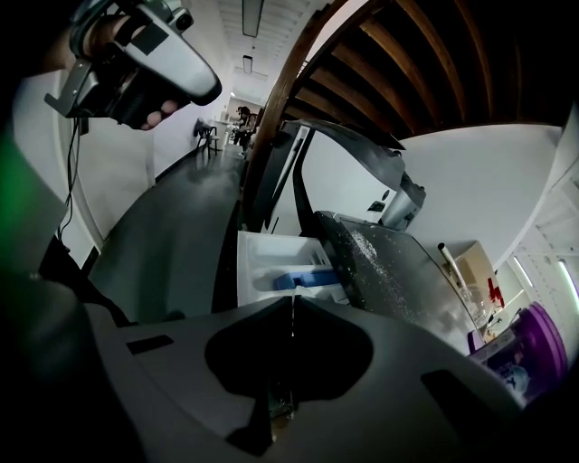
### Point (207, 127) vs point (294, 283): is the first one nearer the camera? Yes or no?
No.

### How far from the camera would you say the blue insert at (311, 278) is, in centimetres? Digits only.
21.2

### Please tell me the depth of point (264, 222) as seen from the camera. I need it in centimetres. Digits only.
78.3

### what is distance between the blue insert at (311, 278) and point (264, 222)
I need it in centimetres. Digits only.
61.5

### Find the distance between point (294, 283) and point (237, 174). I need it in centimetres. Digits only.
240.5

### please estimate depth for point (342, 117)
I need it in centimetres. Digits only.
116.4

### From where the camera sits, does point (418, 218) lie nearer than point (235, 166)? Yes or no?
Yes.

